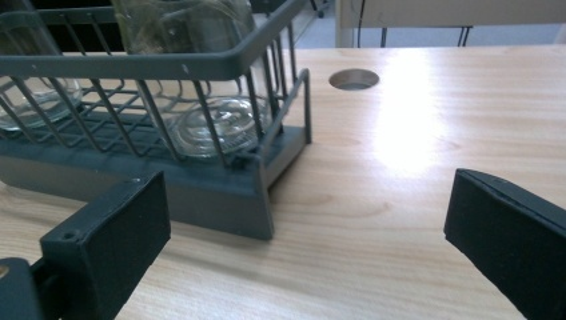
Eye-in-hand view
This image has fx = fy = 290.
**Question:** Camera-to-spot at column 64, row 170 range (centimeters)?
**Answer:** 18.0 centimetres.

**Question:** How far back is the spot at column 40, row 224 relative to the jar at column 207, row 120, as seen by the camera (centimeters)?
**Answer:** 6.7 centimetres.

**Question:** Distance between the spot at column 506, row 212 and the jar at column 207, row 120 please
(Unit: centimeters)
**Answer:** 10.5 centimetres.

